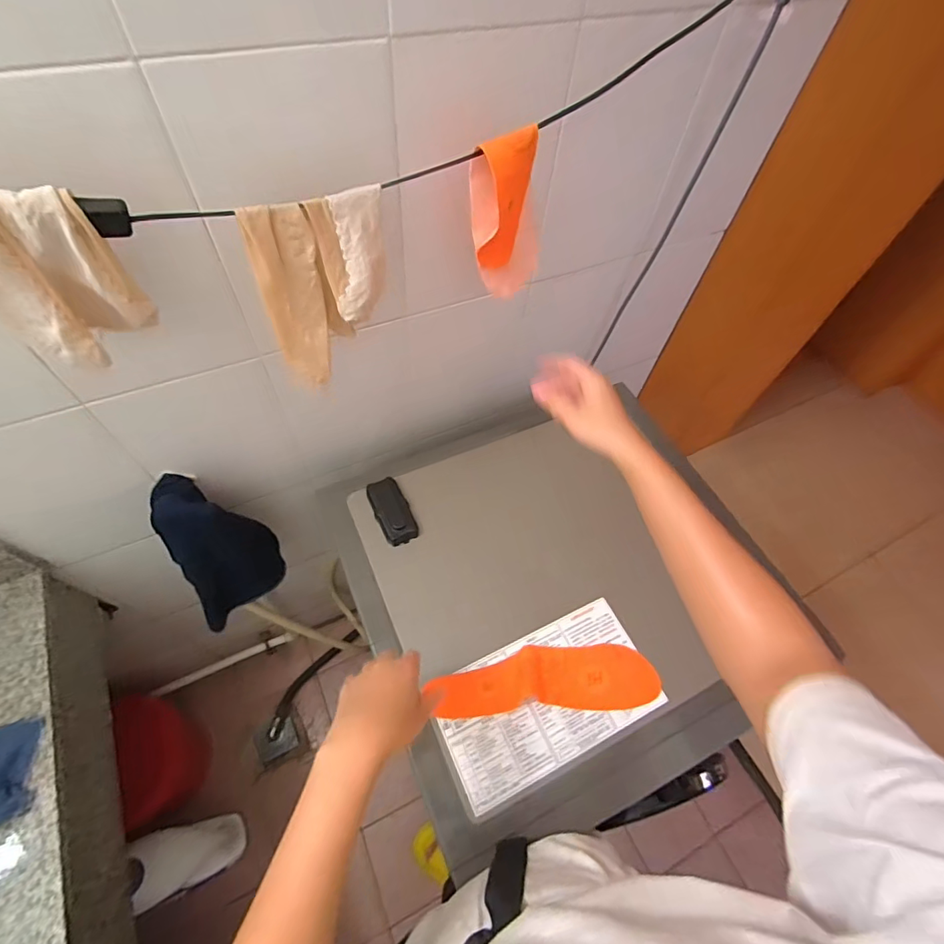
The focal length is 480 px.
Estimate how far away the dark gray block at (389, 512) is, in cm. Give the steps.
Opposite edges: (380, 480), (407, 544)
Real size ≈ 10.6 cm
Size in pixels = √((407 − 380)² + (544 − 480)²) = 69 px
Depth = focal length × real size / size in pixels = 480 × 10.6 / 69 = 73.7 cm
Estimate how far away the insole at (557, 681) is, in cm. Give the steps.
Opposite edges: (422, 690), (659, 677)
Real size ≈ 31.0 cm
Size in pixels = √((659 − 422)² + (690 − 677)²) = 237 px
Depth = focal length × real size / size in pixels = 480 × 31.0 / 237 = 62.8 cm
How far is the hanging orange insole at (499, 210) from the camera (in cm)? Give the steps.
Opposite edges: (503, 134), (502, 297)
Real size ≈ 18.0 cm
Size in pixels = √((503 − 502)² + (297 − 134)²) = 163 px
Depth = focal length × real size / size in pixels = 480 × 18.0 / 163 = 53.0 cm
